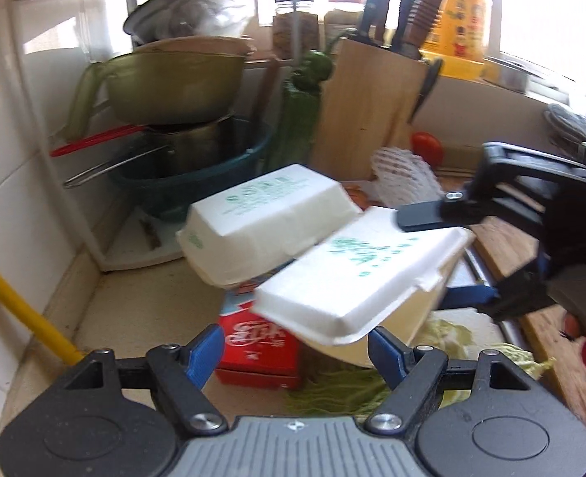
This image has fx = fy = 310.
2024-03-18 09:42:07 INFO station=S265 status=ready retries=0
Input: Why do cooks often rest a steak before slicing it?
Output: To keep it juicy
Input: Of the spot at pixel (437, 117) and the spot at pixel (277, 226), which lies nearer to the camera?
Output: spot at pixel (277, 226)
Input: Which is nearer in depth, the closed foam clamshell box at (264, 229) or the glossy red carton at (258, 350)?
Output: glossy red carton
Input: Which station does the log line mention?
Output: Station S265
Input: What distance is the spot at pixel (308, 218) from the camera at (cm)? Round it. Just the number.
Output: 26
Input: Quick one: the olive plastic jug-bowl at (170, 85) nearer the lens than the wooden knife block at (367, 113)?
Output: Yes
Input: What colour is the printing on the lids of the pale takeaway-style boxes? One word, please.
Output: Green
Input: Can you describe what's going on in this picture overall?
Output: A black robotic gripper is reaching into a cluttered kitchen-like counter, where two white food boxes sit near a red carton. Behind them are a stack of bowls and pans and a wooden block holding knives. Some crumpled pale green material lies beneath the nearer box.
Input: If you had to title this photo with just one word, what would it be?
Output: Clutter
